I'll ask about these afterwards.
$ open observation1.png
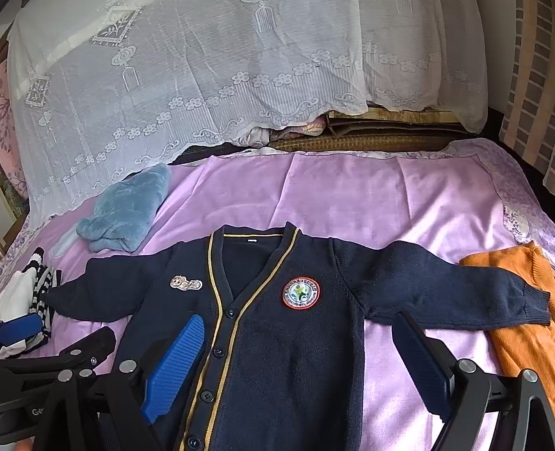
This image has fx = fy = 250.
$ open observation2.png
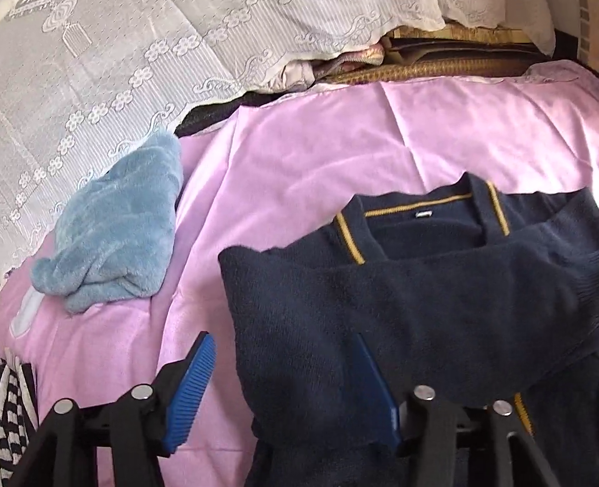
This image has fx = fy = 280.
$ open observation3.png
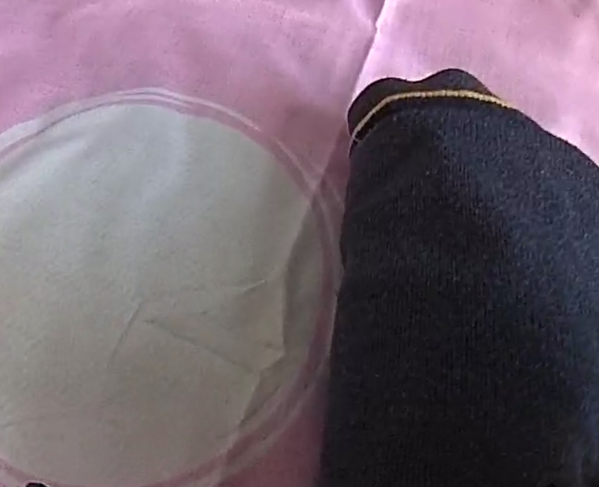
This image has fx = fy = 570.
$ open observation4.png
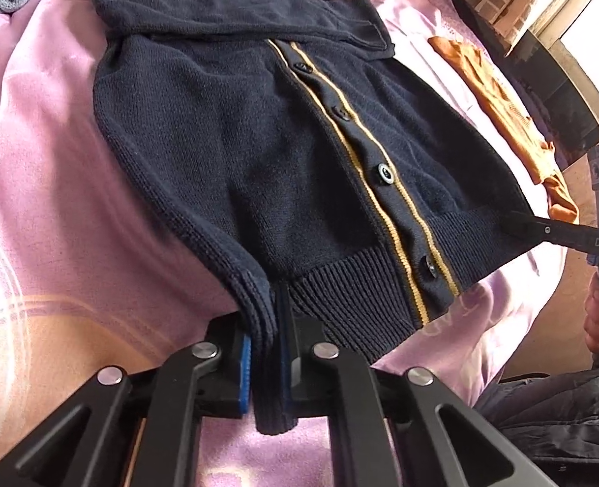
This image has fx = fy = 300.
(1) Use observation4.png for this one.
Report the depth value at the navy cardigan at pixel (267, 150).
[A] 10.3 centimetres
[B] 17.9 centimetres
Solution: B
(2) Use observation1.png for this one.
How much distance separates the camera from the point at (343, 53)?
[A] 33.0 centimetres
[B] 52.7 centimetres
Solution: B
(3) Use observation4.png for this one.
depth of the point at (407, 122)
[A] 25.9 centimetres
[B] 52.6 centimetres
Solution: A
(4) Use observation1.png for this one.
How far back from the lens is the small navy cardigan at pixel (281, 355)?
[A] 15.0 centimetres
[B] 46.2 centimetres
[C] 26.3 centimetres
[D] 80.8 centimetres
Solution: C
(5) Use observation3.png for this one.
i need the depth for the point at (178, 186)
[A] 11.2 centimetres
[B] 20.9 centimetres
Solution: B
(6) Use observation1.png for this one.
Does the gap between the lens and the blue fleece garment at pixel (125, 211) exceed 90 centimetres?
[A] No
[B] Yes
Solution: A
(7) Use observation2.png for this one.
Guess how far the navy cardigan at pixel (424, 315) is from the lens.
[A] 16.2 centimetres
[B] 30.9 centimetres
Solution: A
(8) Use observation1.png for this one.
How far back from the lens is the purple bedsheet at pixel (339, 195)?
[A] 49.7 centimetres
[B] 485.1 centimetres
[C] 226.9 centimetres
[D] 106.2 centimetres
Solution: A
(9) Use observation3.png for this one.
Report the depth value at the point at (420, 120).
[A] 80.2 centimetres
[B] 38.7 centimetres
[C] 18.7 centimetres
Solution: C
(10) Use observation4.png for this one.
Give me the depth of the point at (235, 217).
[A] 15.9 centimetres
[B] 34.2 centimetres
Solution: A
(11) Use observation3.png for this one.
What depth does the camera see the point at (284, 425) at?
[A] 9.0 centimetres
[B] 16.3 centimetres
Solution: B
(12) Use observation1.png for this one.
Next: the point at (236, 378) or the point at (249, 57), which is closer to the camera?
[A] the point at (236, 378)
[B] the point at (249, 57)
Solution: A
